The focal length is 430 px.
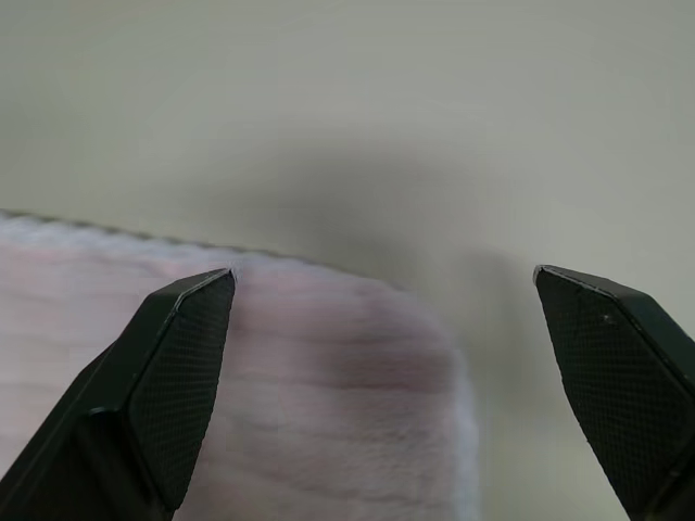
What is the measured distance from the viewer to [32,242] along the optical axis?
136mm

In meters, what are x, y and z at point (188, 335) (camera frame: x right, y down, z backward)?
(-0.027, 0.013, -0.074)

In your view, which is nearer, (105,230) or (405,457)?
(405,457)

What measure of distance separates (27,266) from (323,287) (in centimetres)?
9.3

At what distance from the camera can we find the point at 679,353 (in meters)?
0.061

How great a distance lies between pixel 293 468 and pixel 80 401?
0.202 feet

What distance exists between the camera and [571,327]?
0.274 feet

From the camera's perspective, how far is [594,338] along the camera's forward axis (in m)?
0.076

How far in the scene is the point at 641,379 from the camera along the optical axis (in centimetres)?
6.4

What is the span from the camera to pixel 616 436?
70 millimetres

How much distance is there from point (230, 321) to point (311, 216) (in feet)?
0.137

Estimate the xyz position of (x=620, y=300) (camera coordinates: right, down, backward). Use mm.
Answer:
(47, 7, -72)

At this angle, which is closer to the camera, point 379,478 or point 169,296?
point 169,296

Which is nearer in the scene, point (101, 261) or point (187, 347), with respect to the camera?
point (187, 347)

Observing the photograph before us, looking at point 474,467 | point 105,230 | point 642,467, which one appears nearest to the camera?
point 642,467

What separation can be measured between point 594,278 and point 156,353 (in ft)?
0.266

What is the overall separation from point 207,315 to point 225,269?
0.058ft

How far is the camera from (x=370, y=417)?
0.359ft

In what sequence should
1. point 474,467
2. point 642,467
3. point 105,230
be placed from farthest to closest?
1. point 105,230
2. point 474,467
3. point 642,467

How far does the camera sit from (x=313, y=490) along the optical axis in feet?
0.335

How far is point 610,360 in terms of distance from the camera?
0.234 ft

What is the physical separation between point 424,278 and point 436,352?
0.022 m

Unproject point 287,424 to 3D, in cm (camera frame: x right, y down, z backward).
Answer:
(-1.4, 4.2, -10.8)
